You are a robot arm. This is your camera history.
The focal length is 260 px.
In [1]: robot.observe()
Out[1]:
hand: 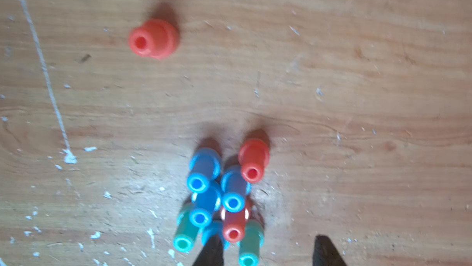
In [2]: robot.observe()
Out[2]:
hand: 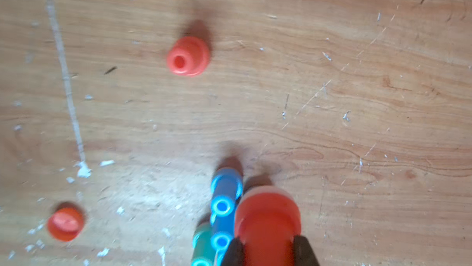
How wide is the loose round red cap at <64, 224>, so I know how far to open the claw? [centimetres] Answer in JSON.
{"answer_cm": 3.1}
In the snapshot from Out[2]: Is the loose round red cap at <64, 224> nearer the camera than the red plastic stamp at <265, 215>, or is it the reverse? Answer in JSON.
{"answer": "red plastic stamp"}
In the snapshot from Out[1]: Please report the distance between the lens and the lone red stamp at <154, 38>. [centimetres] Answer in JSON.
{"answer_cm": 16.8}
